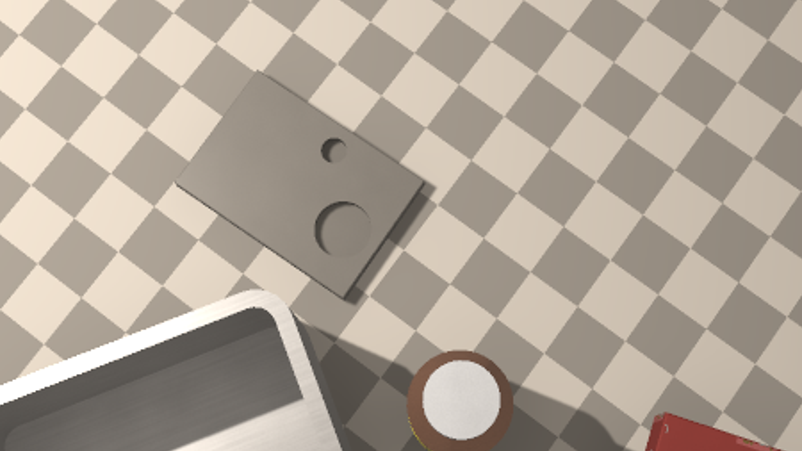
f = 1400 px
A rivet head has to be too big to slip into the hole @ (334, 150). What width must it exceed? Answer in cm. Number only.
1.2
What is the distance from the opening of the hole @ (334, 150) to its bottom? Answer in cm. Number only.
0.6
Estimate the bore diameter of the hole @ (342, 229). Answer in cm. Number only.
2.6
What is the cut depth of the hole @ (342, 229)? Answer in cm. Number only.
0.5
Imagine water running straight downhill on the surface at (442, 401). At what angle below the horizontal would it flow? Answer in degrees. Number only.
0
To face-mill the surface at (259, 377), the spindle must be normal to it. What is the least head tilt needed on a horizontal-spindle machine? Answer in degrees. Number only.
90
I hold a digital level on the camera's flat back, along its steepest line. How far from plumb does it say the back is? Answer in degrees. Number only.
80
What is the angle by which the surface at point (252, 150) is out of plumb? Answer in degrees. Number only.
90
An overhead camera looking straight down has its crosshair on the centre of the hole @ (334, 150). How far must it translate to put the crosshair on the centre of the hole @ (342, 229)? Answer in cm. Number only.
3.8
